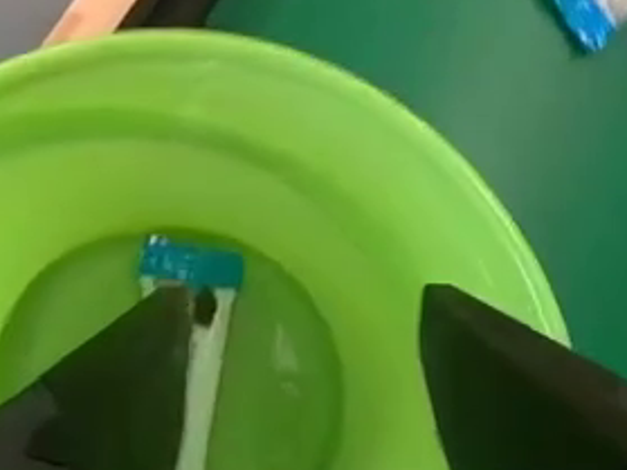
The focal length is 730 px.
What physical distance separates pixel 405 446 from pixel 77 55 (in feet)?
0.433

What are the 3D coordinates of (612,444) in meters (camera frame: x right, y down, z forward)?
(0.025, 0.018, 0.065)

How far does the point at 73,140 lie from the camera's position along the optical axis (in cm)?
16.1

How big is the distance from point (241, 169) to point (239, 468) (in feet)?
0.334

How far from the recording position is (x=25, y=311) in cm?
22.1

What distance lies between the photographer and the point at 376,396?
0.726 ft

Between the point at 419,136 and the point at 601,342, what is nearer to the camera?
the point at 419,136

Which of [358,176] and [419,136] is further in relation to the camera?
[358,176]

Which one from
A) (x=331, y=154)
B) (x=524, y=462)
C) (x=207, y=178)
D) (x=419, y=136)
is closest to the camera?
(x=524, y=462)

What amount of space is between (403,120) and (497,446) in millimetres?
71

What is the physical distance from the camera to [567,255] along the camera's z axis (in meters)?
0.266

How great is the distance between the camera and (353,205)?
0.177m

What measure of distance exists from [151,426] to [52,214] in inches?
5.06

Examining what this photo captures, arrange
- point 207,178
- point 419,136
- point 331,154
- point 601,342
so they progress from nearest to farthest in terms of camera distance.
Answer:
point 419,136, point 331,154, point 207,178, point 601,342

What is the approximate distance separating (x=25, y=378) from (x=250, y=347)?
7.1 cm

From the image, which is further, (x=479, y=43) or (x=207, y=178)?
(x=479, y=43)

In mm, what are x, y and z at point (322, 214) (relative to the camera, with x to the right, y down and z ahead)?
(2, -6, 191)

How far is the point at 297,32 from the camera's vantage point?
0.863ft

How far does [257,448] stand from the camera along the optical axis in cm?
23.4

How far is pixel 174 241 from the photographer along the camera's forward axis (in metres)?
0.235

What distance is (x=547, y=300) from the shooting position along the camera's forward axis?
14.0 centimetres

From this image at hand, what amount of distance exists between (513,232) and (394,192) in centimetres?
2.8

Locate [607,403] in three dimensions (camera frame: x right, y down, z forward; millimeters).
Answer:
(27, 16, 72)
